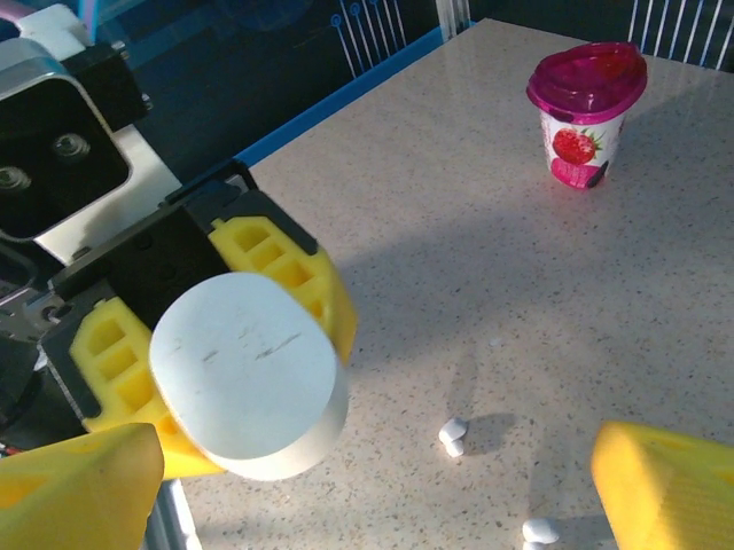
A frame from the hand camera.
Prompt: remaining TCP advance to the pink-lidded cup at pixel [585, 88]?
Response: 33.8cm

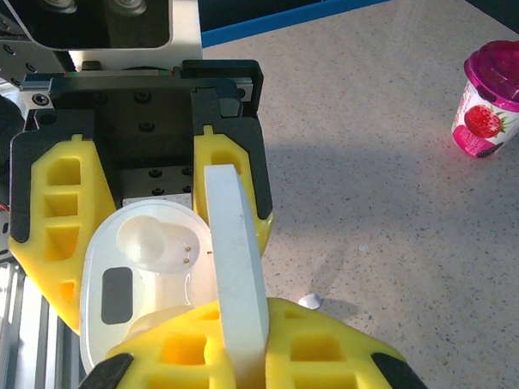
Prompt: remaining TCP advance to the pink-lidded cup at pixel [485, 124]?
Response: 29.6cm

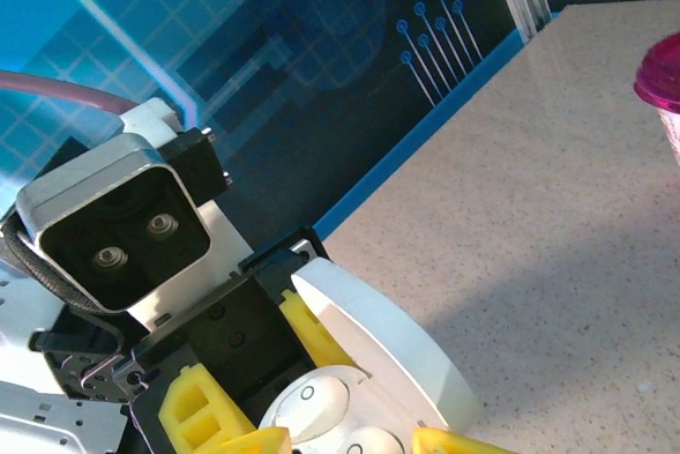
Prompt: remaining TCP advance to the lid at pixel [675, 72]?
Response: 29.9cm

